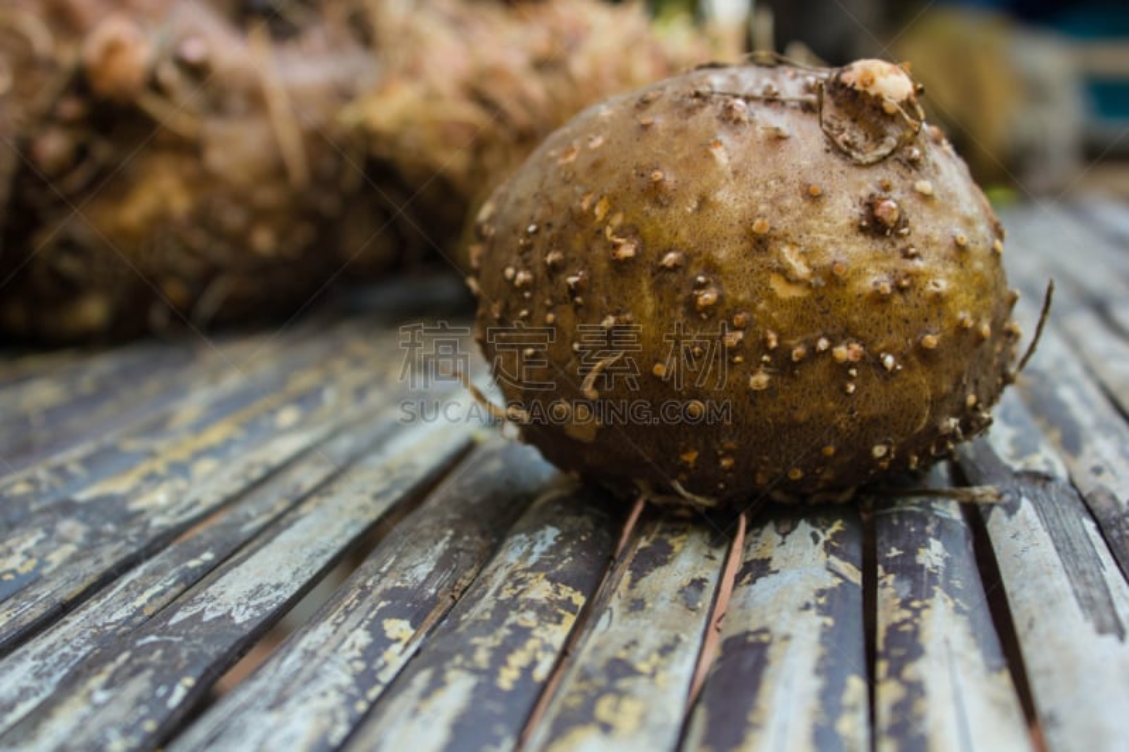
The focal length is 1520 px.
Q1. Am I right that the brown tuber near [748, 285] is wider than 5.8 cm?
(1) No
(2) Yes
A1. (2)

